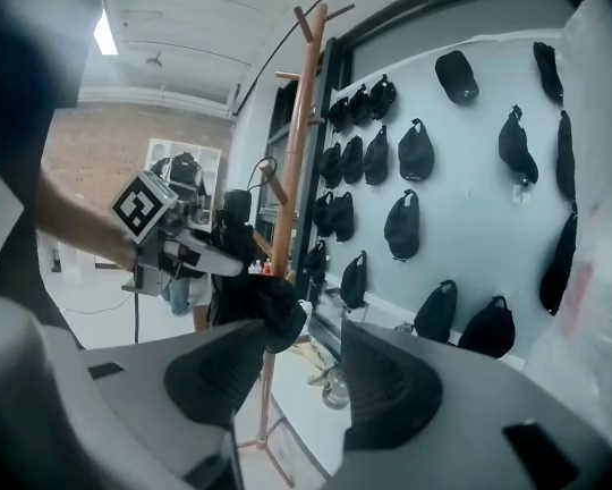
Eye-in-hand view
Q: For this image, determine the depth of the stand at pixel column 296, row 151.
A) 12 inches B) 18 inches
A: A
Q: The umbrella at pixel column 265, row 312 is how far from the camera?
A) 9 inches B) 6 inches
A: A
Q: Please determine whether the spot at pixel column 321, row 239 is closer to the camera than the spot at pixel column 447, row 170.
A) No B) Yes
A: A
Q: Camera-to-spot at pixel column 222, row 89 range?
A) 70 inches B) 32 inches
A: A
Q: Can you measure the stand at pixel column 296, row 151 to the umbrella at pixel column 265, row 312?
A) 20 inches B) 36 inches C) 11 inches
A: C
